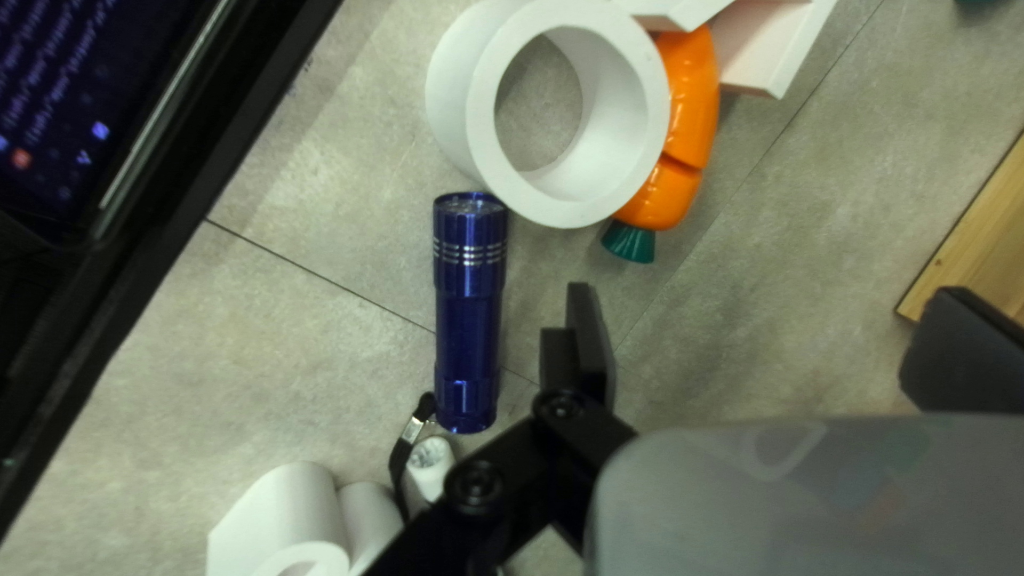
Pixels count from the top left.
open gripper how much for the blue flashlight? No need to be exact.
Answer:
2 cm.
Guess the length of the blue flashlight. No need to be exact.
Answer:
9 cm.
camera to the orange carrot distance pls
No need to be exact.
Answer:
19 cm.
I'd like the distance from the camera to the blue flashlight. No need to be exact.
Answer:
19 cm.
